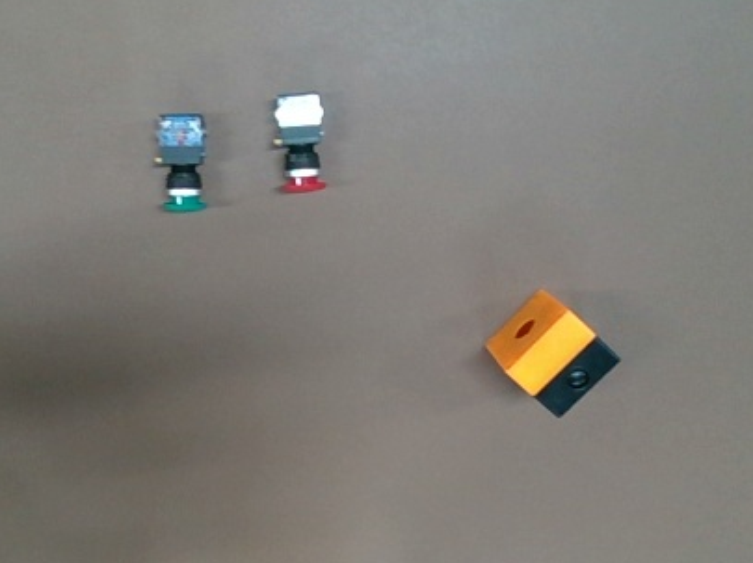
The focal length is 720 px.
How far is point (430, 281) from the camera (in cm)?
64.7
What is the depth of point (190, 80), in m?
0.595
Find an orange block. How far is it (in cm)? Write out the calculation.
Location: (538, 344)
Opposite edges: (507, 373), (570, 310)
Apparent span = sqrt((570 - 507)^2 + (373 - 310)^2) = 89 px
True span ≈ 7.2 cm
Distance = focal length * true span / apparent span = 720 * 7.2 / 89 = 58.2 cm
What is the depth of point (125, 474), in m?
0.708
